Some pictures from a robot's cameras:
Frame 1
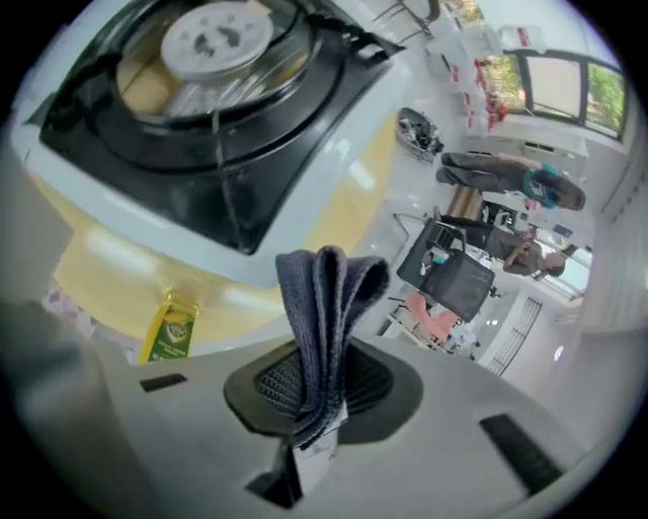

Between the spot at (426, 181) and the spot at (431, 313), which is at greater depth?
spot at (431, 313)

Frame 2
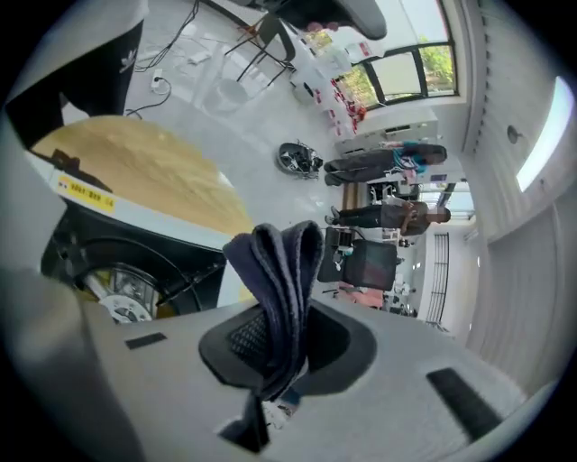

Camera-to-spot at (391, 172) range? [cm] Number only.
140

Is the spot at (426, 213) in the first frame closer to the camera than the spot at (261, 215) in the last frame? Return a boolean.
false

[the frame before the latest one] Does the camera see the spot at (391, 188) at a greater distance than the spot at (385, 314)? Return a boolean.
false

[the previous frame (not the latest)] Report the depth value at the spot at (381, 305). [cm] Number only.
192

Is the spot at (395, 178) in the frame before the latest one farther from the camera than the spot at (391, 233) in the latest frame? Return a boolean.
false

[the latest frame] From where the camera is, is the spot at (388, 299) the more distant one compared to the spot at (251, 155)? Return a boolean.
true

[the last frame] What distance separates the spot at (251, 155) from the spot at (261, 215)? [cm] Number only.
52

